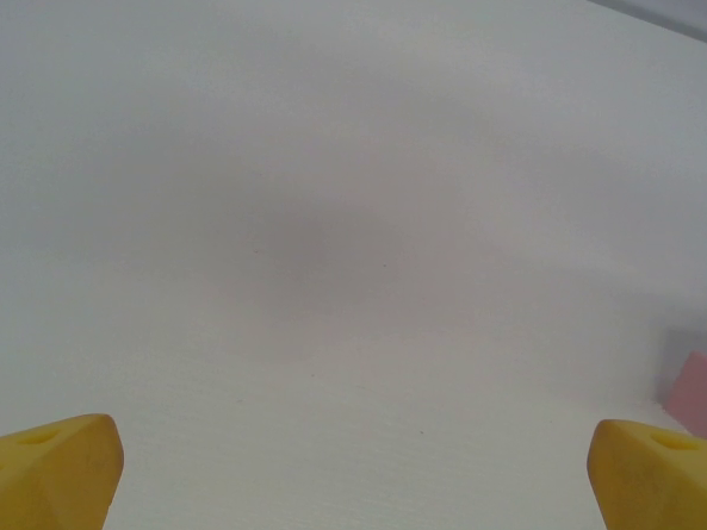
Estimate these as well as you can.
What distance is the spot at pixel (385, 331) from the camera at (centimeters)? 26.8 cm.
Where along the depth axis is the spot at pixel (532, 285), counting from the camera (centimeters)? 29.8 cm.
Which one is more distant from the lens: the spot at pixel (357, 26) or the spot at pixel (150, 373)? The spot at pixel (357, 26).
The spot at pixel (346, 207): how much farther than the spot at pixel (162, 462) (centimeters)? 6.8 cm.
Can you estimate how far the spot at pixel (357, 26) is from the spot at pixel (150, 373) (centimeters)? 27.5 cm.
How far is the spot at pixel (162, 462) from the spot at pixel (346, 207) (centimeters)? 17.1 cm.
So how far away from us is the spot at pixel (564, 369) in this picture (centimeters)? 28.2 cm.
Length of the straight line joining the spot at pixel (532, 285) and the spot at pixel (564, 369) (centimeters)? 5.5 cm.
